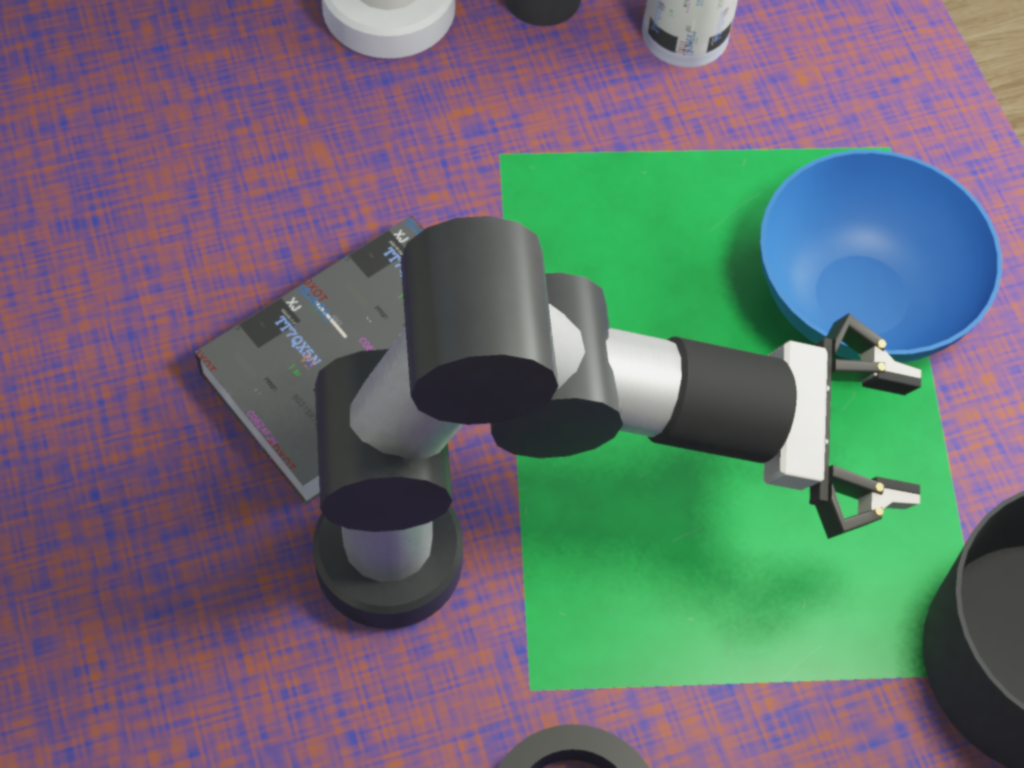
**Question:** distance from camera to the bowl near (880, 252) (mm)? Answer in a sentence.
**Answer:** I'd say 1314mm.

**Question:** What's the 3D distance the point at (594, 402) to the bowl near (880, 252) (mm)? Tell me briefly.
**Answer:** Close to 421mm.

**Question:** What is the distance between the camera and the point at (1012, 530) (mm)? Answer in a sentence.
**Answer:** That's 1177mm.

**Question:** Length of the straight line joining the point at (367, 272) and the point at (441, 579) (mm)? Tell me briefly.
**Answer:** About 243mm, straight-line.

